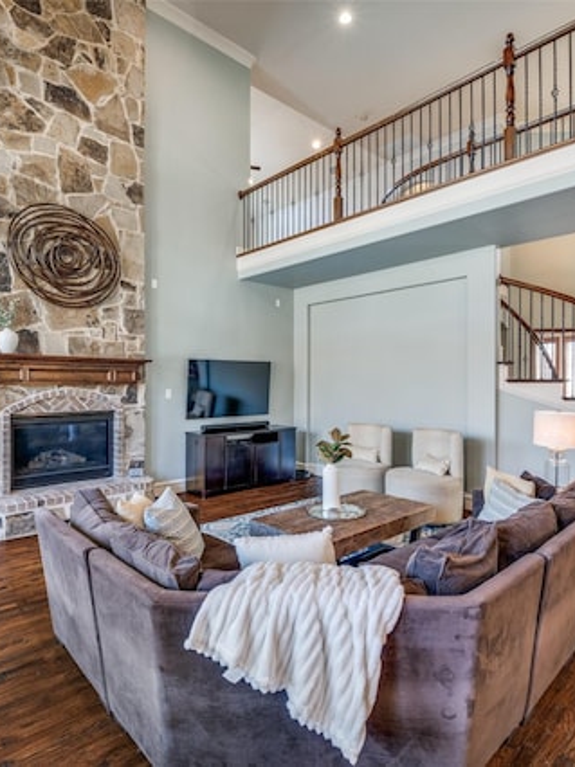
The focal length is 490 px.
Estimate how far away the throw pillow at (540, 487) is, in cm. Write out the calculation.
Edges: (520, 475), (554, 495)
Real size: about 25.9 cm
Size in the image = sqrt((554 - 520)^2 + (495 - 475)^2) = 39 px
Distance from the camera = focal length * real size / size in the image = 490 * 25.9 / 39 = 325.4 cm
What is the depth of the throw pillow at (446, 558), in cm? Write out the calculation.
Edges: (405, 576), (498, 536)
Real size: about 36.0 cm
Size in the image = sqrt((498 - 405)^2 + (576 - 536)^2) = 101 px
Distance from the camera = focal length * real size / size in the image = 490 * 36.0 / 101 = 174.7 cm
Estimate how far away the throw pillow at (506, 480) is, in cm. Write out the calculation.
Edges: (484, 478), (534, 484)
Real size: about 33.5 cm
Size in the image = sqrt((534 - 484)^2 + (484 - 478)^2) = 50 px
Distance from the camera = focal length * real size / size in the image = 490 * 33.5 / 50 = 328.3 cm
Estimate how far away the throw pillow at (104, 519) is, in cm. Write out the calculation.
Edges: (75, 492), (123, 531)
Real size: about 30.0 cm
Size in the image = sqrt((123 - 75)^2 + (531 - 492)^2) = 62 px
Distance from the camera = focal length * real size / size in the image = 490 * 30.0 / 62 = 237.1 cm
